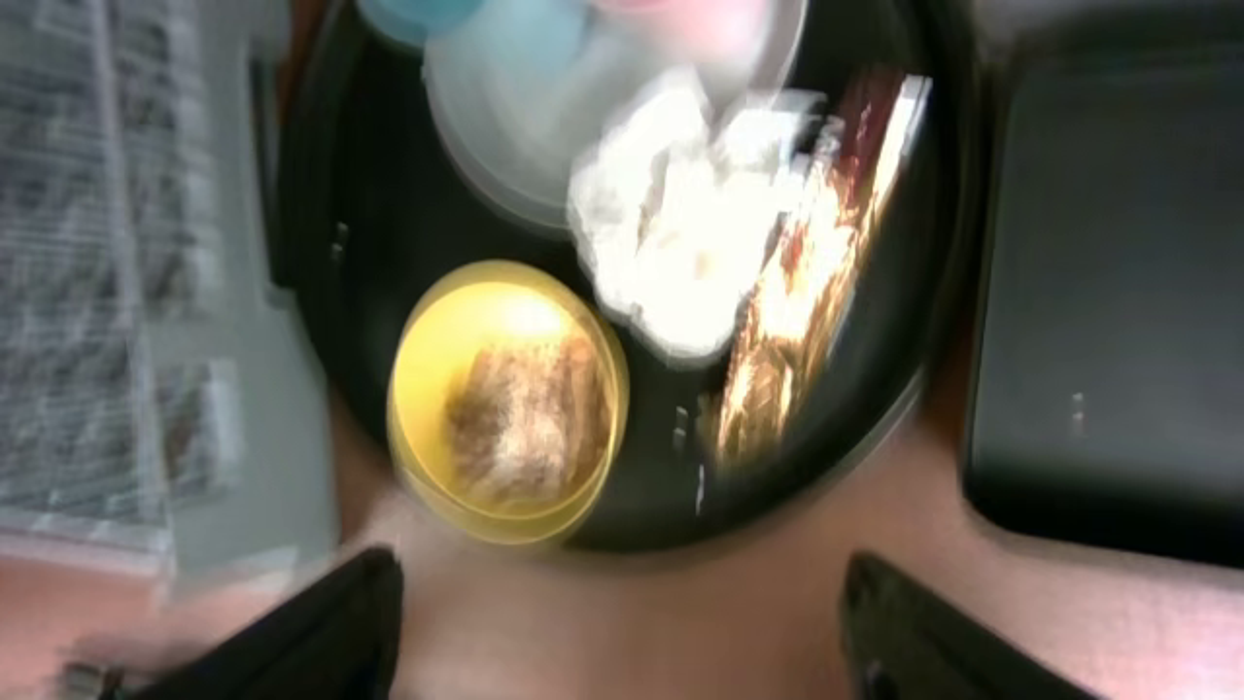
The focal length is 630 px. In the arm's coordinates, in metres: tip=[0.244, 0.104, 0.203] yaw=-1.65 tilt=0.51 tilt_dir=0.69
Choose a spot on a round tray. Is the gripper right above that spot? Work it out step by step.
Round tray: at (385, 222)
Where the gripper would land: (782, 400)
Error right in the picture ≈ -0.233 m
Error up in the picture ≈ 0.089 m
Picture right, in the arm's axes = (cos(yaw), sin(yaw)) = (cos(-1.65), sin(-1.65)) = (-0.079, -0.997)
Picture up, in the arm's axes = (-sin(yaw), cos(yaw)) = (0.997, -0.079)
Move = error right · picture right + error up · picture up = -0.233 · (-0.079, -0.997) + 0.089 · (0.997, -0.079) = (0.107, 0.225) m
Target = tip + move = (0.244, 0.104) + (0.107, 0.225) = (0.351, 0.329) m
Length of the move = √(0.107² + 0.225²) = 0.249 m
Lined up (within 0.02 m)? 0.249 ≥ 0.02, so no
